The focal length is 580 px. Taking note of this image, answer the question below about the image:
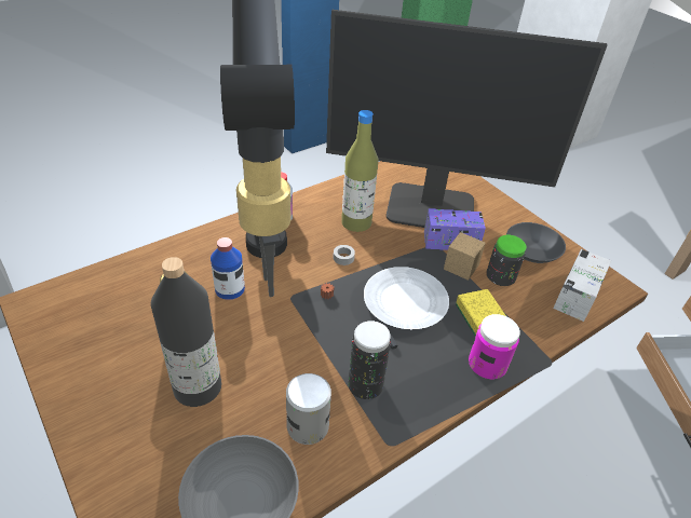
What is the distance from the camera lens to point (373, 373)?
3.290ft

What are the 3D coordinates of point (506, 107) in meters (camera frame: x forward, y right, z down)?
(1.273, 0.357, -0.336)

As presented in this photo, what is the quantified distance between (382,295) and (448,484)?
2.505ft

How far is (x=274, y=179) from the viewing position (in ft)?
2.35

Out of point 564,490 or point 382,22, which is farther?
point 564,490

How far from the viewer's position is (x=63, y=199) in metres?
2.57

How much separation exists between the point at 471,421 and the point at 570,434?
1.038 ft

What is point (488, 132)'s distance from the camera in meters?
1.32

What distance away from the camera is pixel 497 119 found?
4.252 feet

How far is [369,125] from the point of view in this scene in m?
1.25

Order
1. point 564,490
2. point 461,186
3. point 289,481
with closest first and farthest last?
point 289,481
point 461,186
point 564,490

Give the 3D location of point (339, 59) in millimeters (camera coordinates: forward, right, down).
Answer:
(1272, -13, -440)

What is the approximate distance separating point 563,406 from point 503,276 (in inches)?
34.10

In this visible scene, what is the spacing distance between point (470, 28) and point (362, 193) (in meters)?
0.42

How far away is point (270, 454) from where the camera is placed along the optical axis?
0.94m

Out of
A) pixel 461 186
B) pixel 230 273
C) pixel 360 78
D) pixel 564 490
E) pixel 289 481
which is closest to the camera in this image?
pixel 289 481

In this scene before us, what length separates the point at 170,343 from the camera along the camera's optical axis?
91.4 centimetres

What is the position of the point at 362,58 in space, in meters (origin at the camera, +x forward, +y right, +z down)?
(1.261, 0.037, -0.439)

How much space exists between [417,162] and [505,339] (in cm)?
54.3

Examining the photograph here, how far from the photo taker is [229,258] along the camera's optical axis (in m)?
1.16

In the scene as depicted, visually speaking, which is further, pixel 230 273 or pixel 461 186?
pixel 461 186

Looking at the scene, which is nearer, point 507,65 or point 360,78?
point 507,65

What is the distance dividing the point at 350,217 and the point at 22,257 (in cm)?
158.3
